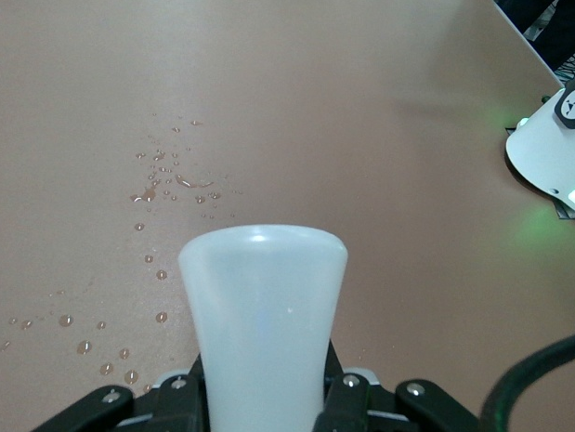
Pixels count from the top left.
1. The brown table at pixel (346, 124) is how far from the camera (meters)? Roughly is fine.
~0.54m
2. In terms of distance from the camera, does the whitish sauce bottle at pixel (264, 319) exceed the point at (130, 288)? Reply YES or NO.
NO
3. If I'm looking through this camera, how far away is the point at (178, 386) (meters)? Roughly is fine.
~0.11m
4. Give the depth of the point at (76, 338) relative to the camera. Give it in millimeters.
~316mm
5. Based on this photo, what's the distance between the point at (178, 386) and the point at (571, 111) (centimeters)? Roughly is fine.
~55cm
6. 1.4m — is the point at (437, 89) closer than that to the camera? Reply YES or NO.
YES
